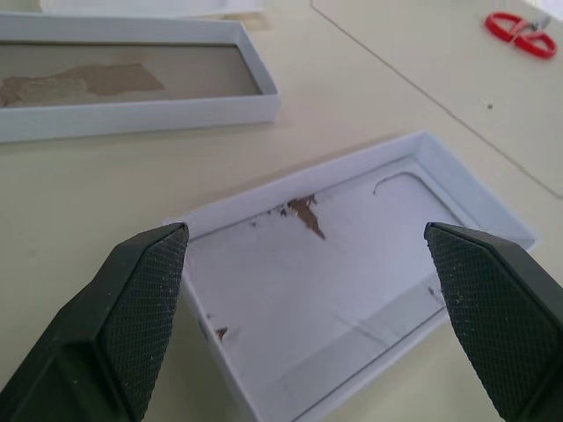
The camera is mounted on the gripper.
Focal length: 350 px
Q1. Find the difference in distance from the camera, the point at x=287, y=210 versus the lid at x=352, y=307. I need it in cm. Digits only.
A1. 2.7

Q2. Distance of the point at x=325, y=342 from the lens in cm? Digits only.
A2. 16.4

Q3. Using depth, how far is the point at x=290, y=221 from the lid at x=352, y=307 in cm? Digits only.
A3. 5.8

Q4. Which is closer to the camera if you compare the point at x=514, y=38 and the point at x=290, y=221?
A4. point at x=290, y=221

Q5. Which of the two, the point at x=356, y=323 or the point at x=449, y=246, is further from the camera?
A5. point at x=356, y=323

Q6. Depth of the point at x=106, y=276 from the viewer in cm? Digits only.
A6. 6.7

